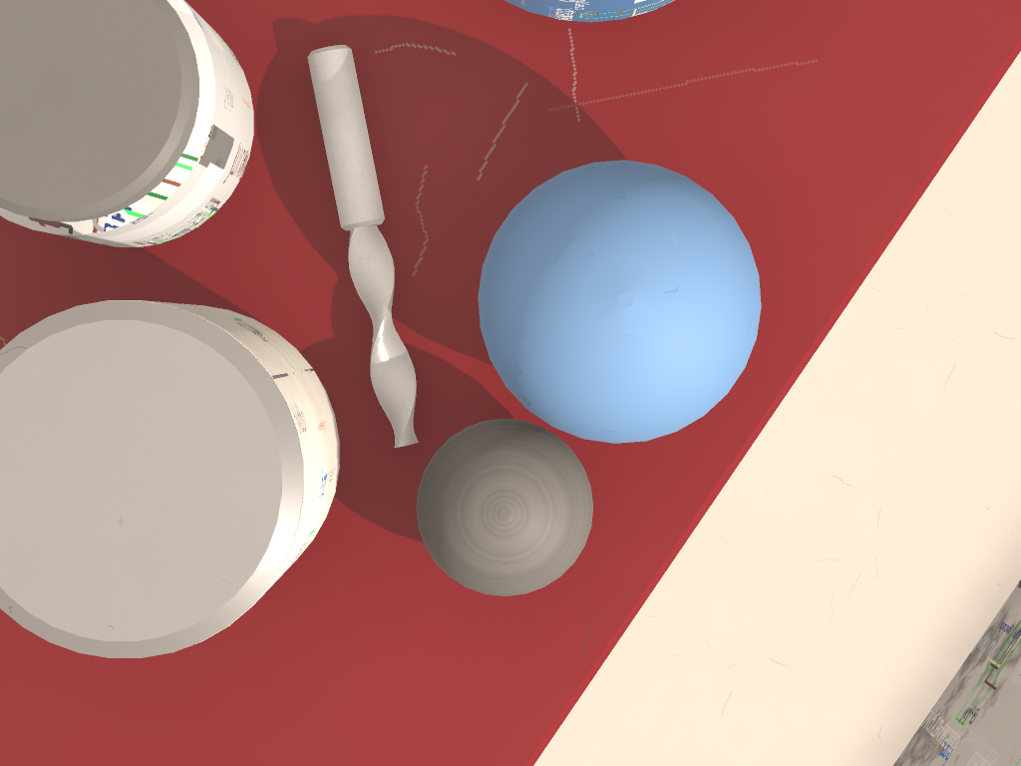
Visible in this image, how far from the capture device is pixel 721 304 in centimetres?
53.3

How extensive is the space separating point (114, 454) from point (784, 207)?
19.4 centimetres

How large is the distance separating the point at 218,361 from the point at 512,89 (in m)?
0.142

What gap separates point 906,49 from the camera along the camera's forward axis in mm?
590

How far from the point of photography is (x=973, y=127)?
4.965 ft

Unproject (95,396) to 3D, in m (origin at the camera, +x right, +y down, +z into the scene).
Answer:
(-0.085, 0.003, 0.482)

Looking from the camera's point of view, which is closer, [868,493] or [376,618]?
[376,618]

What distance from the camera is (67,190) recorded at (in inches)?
19.26

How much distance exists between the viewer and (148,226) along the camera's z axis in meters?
0.532

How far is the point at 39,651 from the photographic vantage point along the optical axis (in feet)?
1.948

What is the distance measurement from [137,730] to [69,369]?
0.144m

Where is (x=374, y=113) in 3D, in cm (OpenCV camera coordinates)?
(-3.4, -6.7, 59.1)

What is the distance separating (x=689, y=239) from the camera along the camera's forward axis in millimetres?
531

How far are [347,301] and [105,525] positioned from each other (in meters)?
0.127

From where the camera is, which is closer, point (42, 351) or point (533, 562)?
point (42, 351)

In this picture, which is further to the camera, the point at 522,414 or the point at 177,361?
the point at 522,414

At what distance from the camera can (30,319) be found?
592 mm

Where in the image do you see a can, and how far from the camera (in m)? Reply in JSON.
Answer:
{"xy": [155, 473], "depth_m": 0.482}
